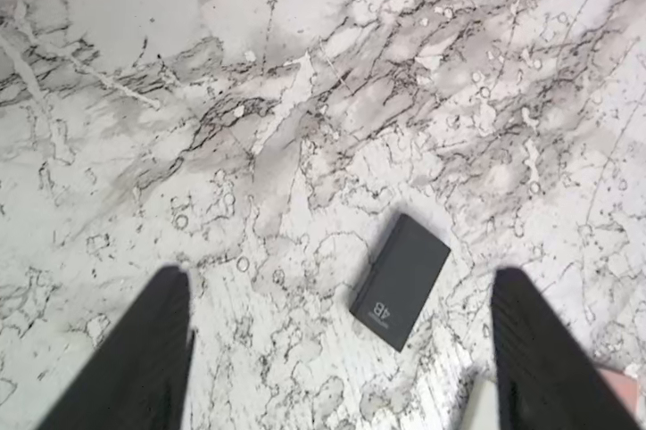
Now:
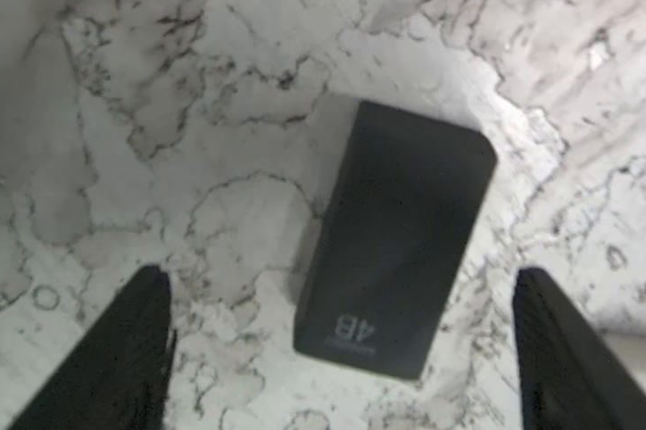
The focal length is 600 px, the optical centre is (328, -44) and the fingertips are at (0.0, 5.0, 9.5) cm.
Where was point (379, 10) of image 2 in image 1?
[416, 178]
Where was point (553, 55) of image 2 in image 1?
[473, 221]
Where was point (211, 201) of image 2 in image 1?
[330, 239]
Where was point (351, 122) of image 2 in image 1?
[395, 221]
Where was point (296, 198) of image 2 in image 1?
[364, 250]
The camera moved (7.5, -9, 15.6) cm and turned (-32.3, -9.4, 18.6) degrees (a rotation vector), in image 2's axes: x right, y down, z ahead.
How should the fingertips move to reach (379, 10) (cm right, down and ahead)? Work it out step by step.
Match in image 1: (416, 178)
Lens distortion: small, but non-square pixels can throw off triangulation
Depth by eye ~ 10.0 cm
Right of the camera = (x - centre x) * depth / focal length = (379 - 328) * 10.0 / 600 = 0.8 cm
Down from the camera = (y - centre y) * depth / focal length = (10 - (-44)) * 10.0 / 600 = 0.9 cm
Offset = (right, down, depth) - fingertips = (0.8, 0.9, 10.0) - (0.0, 5.0, 9.5) = (0.8, -4.1, 0.5) cm
Is that point where the fingertips would close? no
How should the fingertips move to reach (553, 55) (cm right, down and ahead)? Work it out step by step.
Match in image 1: (473, 221)
Lens distortion: small, but non-square pixels can throw off triangulation
Depth by eye ~ 10.3 cm
Right of the camera = (x - centre x) * depth / focal length = (553 - 328) * 10.3 / 600 = 3.9 cm
Down from the camera = (y - centre y) * depth / focal length = (55 - (-44)) * 10.3 / 600 = 1.7 cm
Offset = (right, down, depth) - fingertips = (3.9, 1.7, 10.3) - (0.0, 5.0, 9.5) = (3.9, -3.3, 0.8) cm
Is that point where the fingertips would close? no
